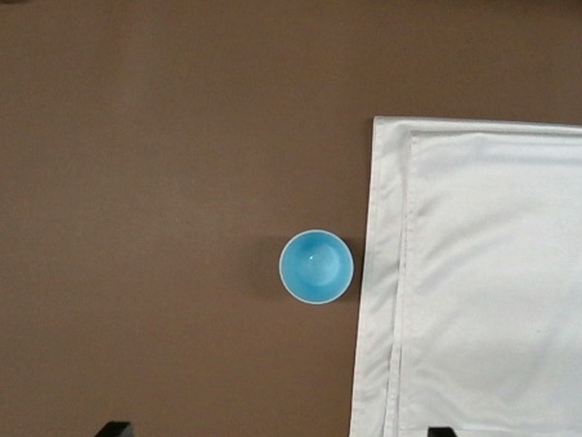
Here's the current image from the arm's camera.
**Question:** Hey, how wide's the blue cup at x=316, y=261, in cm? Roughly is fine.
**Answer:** 8 centimetres

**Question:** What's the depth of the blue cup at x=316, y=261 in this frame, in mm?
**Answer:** 590 millimetres

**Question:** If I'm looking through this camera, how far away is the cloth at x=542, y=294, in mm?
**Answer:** 589 millimetres

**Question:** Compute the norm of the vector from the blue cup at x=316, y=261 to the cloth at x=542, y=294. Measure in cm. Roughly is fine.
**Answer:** 27 centimetres

